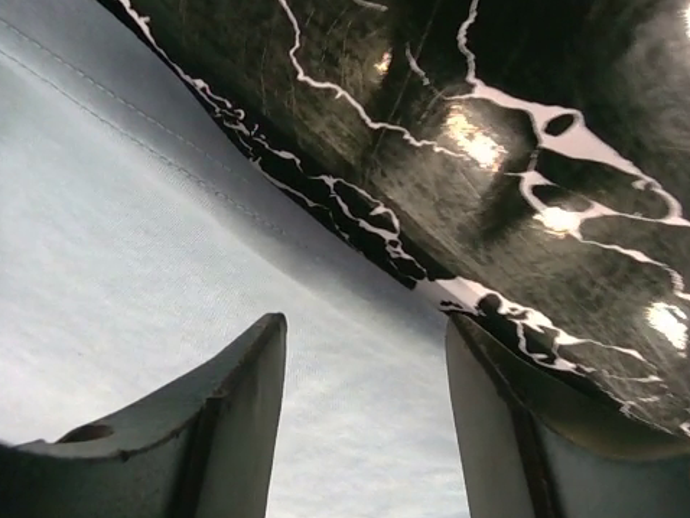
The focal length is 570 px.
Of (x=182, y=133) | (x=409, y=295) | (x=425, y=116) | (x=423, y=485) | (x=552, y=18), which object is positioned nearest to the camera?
(x=552, y=18)

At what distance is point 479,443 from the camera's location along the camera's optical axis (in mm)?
108

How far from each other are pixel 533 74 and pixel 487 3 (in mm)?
17

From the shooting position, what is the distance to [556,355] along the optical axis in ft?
0.560

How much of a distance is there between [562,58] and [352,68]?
0.149 feet

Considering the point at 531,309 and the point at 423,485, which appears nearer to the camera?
the point at 531,309

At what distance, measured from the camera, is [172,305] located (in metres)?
0.221

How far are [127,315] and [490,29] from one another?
186mm

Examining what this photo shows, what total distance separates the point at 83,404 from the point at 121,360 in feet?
0.242

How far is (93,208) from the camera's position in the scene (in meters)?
0.196

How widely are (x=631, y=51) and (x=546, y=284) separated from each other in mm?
67

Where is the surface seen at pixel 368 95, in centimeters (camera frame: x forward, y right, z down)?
(13.2, 0.6, -3.8)

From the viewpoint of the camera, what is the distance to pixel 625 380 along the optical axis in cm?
16.8

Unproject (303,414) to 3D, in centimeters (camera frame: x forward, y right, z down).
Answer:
(24.7, -1.8, 6.8)

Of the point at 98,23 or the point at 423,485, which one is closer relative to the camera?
the point at 98,23

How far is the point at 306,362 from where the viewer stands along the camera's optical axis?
0.218 metres

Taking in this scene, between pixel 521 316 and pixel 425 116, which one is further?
pixel 521 316

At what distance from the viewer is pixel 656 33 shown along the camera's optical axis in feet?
0.338

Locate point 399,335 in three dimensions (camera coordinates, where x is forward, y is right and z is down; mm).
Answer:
(188, 18, 25)

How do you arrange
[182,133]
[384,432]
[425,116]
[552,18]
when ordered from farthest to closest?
[384,432] > [182,133] > [425,116] > [552,18]

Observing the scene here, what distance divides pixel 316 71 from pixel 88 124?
0.065 metres

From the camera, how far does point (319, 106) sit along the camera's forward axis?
0.454ft

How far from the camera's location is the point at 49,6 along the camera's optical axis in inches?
5.41
